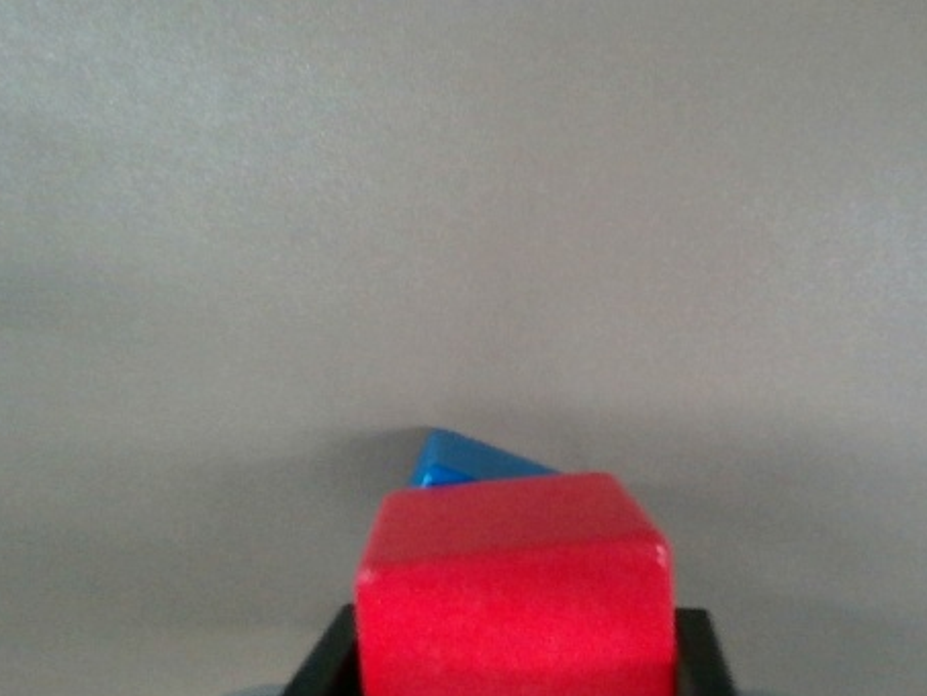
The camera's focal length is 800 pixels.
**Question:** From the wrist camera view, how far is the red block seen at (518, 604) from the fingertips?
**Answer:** 0.045 meters.

